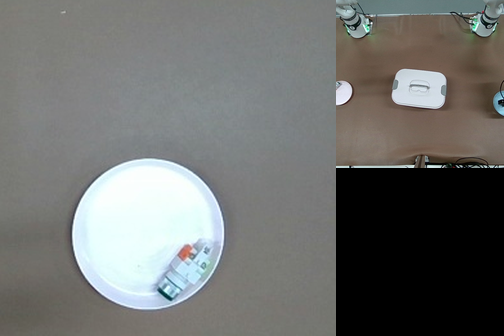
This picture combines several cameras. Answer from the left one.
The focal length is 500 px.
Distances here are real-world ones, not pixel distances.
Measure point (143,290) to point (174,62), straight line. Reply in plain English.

roughly 11.1 inches

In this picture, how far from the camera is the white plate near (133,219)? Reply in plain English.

Looks like 24.1 inches.

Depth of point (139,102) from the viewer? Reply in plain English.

Maybe 24.3 inches.

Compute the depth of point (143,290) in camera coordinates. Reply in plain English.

It's roughly 24.2 inches from the lens.

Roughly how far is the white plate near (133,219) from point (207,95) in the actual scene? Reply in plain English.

Looks like 6.9 inches.

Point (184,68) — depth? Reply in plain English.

Point (184,68) sits about 24.6 inches away.

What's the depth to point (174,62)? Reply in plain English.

It's 24.5 inches away.

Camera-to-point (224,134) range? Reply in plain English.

It's roughly 24.9 inches from the lens.

